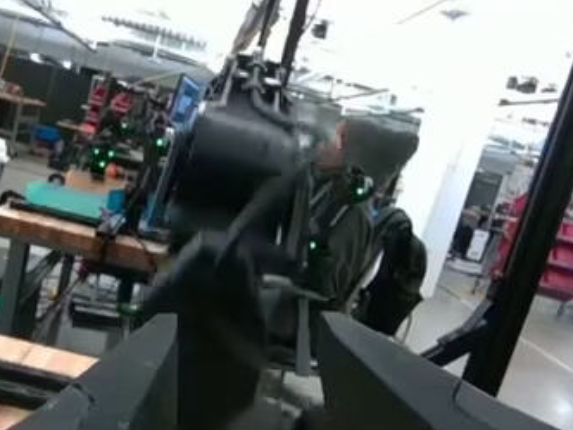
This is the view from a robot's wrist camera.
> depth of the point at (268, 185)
1.0 ft
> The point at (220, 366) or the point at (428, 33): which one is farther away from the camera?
the point at (428, 33)
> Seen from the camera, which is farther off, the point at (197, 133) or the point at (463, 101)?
the point at (463, 101)
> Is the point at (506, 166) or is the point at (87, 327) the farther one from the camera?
the point at (506, 166)
